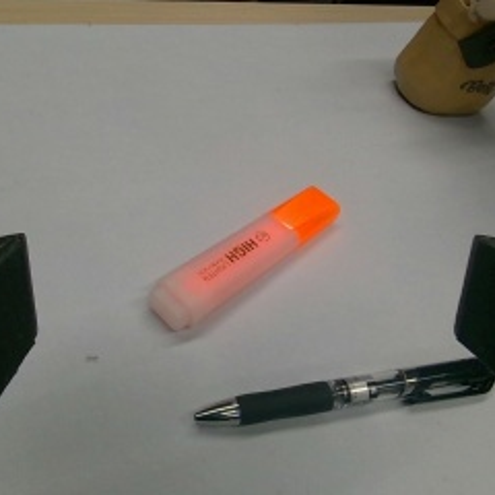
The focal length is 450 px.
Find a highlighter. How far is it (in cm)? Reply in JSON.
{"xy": [217, 273], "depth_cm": 19.7}
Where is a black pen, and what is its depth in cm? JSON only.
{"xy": [458, 378], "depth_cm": 19.5}
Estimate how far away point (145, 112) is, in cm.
29.3
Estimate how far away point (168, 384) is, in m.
0.177
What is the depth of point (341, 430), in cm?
17.8
